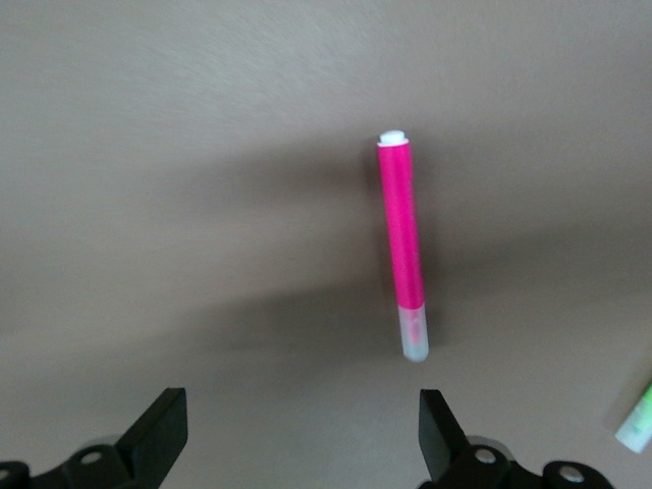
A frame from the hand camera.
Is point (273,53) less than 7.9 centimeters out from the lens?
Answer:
nope
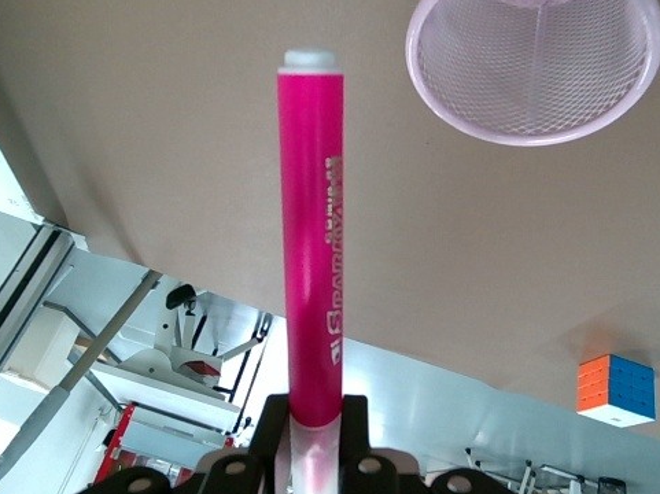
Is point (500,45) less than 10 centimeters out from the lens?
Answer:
nope
